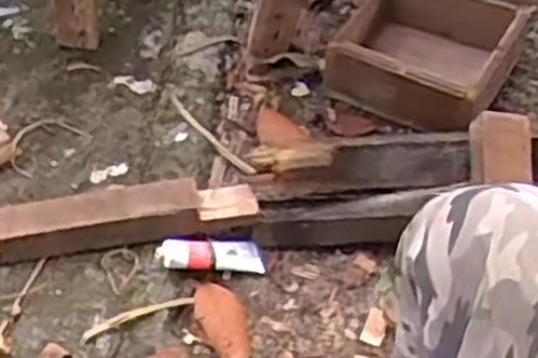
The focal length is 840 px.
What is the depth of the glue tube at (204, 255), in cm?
106.3
